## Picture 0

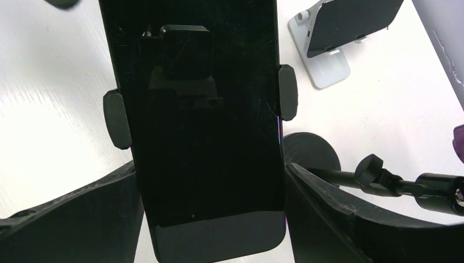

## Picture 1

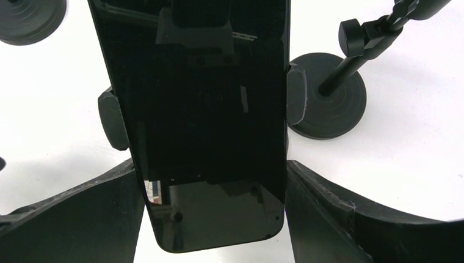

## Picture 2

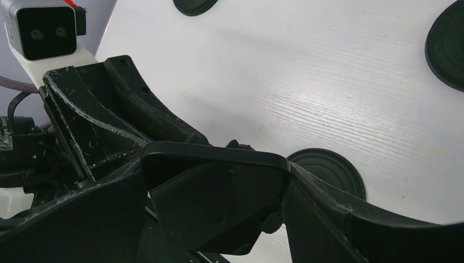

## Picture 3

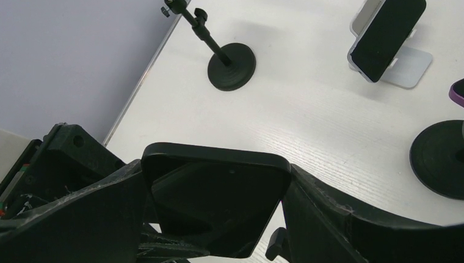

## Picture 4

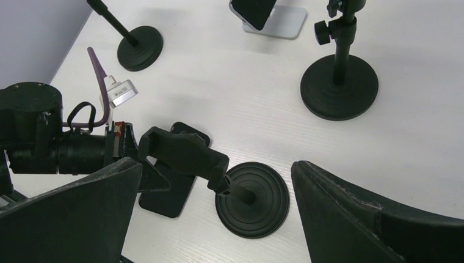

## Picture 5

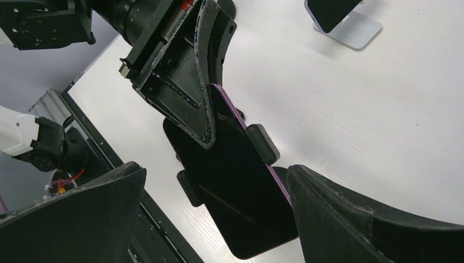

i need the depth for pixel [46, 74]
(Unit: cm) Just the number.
70
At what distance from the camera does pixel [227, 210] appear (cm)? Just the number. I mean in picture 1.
13
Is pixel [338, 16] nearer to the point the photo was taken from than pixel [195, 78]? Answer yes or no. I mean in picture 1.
no
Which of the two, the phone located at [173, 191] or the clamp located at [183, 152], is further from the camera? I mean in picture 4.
phone
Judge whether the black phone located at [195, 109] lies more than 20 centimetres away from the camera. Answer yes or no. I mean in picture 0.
no
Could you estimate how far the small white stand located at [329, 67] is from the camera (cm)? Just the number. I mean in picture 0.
39
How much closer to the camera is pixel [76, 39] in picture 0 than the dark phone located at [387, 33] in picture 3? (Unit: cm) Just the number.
9
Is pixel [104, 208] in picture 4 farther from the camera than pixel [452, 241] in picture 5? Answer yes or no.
yes
